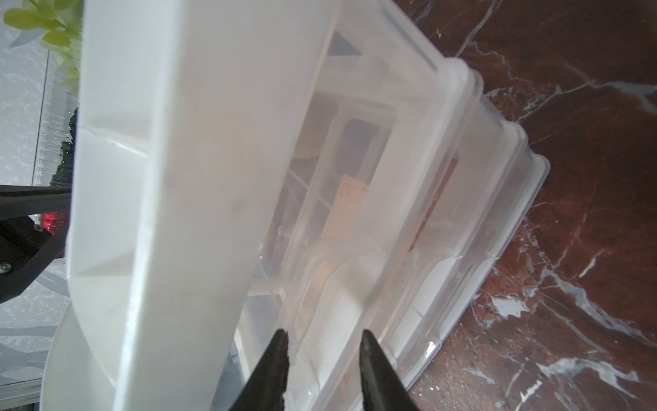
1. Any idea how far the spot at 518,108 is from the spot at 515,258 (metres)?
~0.112 metres
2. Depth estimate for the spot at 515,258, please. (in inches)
It's roughly 6.9 inches from the lens.
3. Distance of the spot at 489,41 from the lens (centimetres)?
It's about 20.9 centimetres away.
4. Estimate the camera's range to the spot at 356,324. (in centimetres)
About 11.1 centimetres from the camera.
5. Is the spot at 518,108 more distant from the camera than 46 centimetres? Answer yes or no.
No.
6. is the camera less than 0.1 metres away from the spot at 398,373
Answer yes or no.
No.
